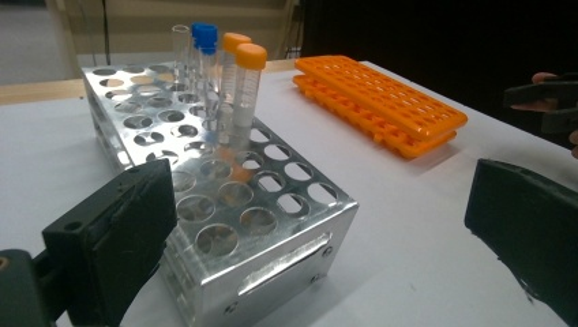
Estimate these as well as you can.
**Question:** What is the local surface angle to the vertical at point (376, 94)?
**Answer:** Roughly 89 deg.

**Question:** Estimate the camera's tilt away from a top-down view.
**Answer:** Roughly 54 deg.

